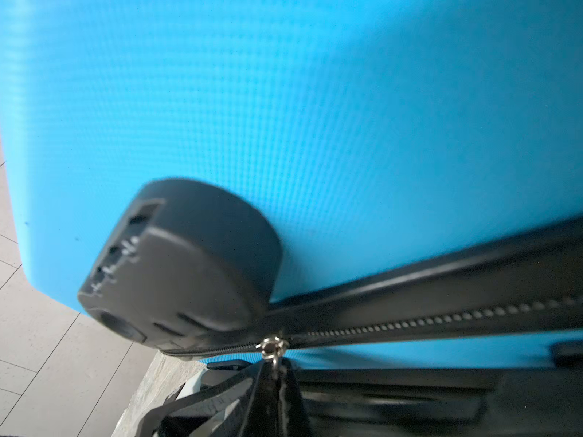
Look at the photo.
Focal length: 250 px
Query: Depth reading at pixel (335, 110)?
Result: 4.3cm
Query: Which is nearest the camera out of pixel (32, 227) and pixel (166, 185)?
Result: pixel (166, 185)
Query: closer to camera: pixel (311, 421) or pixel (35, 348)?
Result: pixel (311, 421)
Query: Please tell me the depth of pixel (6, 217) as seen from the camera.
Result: 44.7cm
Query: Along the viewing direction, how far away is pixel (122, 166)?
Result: 5.5cm
